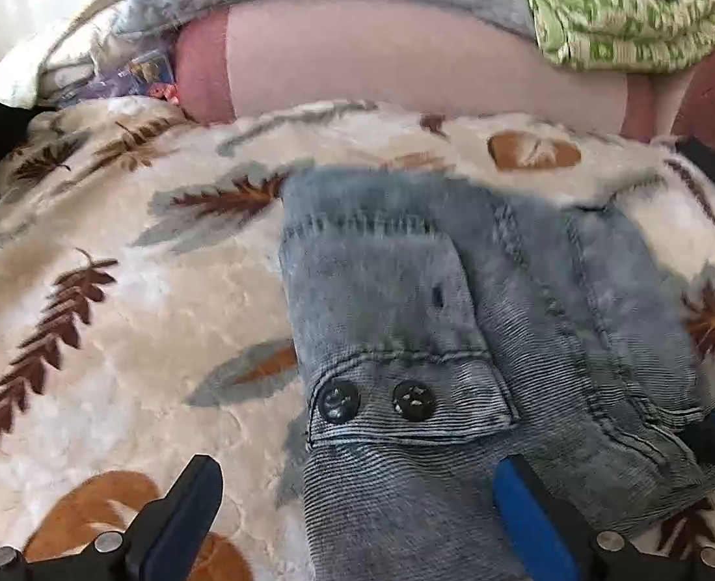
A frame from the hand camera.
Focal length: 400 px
Give me the range from the camera to the pink bolster near [390, 56]. (in millimetres) A rough figure will do. Say it as you would aloud.
Answer:
Four hundred ninety-one millimetres
I'd like to know the distance between the pink bolster near [390, 56] and the leaf-print blanket near [96, 296]. (in millimetres) A rough figure will do. Say it as you would aloud.
Answer:
Four hundred seventy-two millimetres
Find the depth of the point at [397, 483]. (in millimetres) A rough figure will do. Say it as you would aloud.
Answer:
One hundred three millimetres
Is the point at [568, 477] more distant from the camera than 300 millimetres? Return a boolean.
Answer:
False
Camera-wise, the leaf-print blanket near [96, 296] or the point at [403, 335], which is closer?
Answer:
The point at [403, 335]
